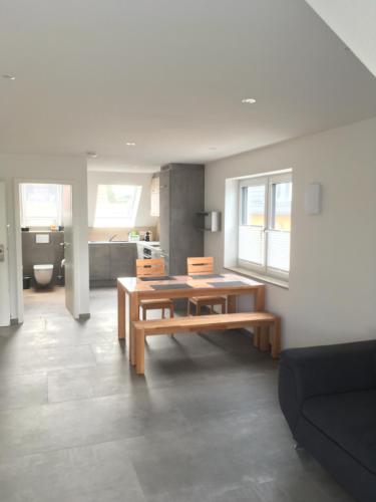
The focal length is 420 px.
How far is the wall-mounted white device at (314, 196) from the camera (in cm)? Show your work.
Endpoints: (313, 182), (313, 215)
True size ≈ 30.8 cm
Size in pixels = 215 − 182 = 33 px
Depth = focal length × true size / size in pixels = 420 × 30.8 / 33 = 392.0 cm
